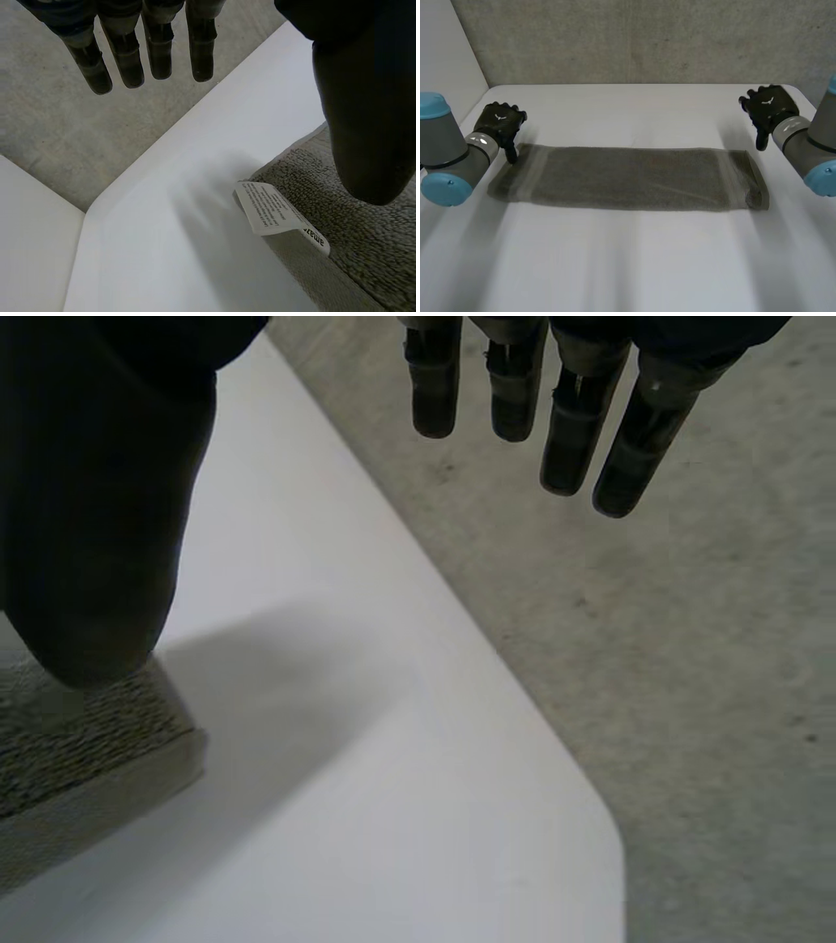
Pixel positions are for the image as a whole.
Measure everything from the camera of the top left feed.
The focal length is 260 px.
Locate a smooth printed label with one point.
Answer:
(276, 213)

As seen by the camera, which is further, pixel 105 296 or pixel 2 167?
pixel 2 167

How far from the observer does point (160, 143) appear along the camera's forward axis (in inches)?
21.10

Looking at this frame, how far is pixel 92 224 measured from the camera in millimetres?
455

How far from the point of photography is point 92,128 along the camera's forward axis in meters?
0.522

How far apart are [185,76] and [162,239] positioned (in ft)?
1.252

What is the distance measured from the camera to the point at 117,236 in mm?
349

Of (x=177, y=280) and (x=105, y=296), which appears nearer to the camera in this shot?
(x=177, y=280)

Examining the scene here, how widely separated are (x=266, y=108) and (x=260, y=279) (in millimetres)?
228

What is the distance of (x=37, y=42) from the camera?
45.0 centimetres

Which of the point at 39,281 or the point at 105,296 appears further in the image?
the point at 39,281

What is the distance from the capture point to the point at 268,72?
426mm

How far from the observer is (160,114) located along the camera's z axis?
55.7 cm

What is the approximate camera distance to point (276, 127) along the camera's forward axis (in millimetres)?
290

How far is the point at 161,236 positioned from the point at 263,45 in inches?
18.35

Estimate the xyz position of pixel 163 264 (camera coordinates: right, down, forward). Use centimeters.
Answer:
(-4.3, 10.3, 24.6)

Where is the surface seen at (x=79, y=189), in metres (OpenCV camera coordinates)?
(-0.279, 0.066, 0.550)

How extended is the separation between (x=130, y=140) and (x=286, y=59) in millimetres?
349
